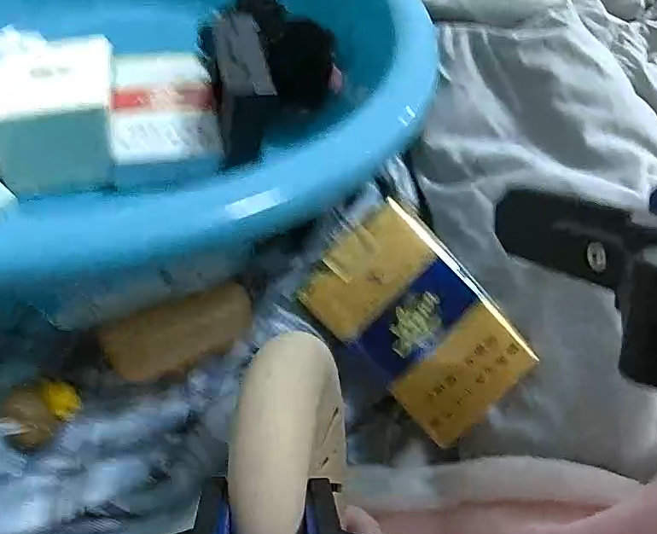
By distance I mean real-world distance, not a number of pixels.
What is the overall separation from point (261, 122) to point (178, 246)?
0.115 m

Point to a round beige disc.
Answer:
(286, 456)

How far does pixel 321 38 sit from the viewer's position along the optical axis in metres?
0.271

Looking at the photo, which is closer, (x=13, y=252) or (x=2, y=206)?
(x=13, y=252)

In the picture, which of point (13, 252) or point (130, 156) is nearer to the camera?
point (13, 252)

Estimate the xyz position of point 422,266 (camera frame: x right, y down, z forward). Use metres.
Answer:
(0.036, -0.001, 0.197)

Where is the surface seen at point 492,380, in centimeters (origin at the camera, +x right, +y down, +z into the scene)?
(6.4, 4.2, 19.3)

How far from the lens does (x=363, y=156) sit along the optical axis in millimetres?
175

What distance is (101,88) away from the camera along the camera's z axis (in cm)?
21.9

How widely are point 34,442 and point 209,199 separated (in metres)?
0.123

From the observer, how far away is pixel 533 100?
9.97 inches

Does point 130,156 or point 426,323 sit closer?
point 426,323

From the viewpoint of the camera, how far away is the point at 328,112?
27.9 cm

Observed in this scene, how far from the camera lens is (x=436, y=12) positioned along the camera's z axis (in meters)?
0.290

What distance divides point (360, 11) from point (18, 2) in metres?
0.240

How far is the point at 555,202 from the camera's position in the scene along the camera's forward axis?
0.378 ft

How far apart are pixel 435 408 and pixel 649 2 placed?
0.574 m

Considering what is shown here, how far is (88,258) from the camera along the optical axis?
0.131 metres
